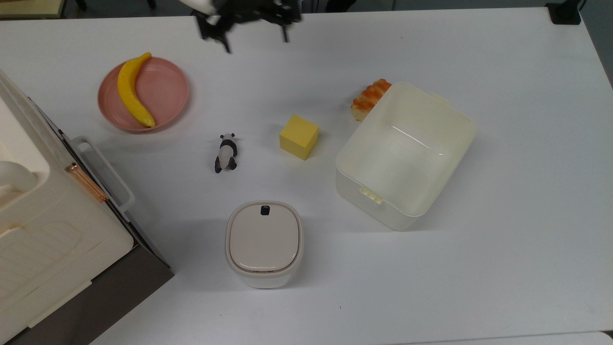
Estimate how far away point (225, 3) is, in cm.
54.6
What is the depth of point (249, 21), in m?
0.614
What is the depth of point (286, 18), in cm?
62.8
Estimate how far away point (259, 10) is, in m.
0.588
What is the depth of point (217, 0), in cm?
49.0
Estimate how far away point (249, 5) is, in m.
0.549
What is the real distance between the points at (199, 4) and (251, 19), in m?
0.148
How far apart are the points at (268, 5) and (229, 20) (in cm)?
6.0
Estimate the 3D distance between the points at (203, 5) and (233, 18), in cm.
11.8
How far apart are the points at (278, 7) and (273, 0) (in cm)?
3.9
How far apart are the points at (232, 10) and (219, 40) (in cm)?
10.2
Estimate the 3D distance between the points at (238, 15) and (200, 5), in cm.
11.9
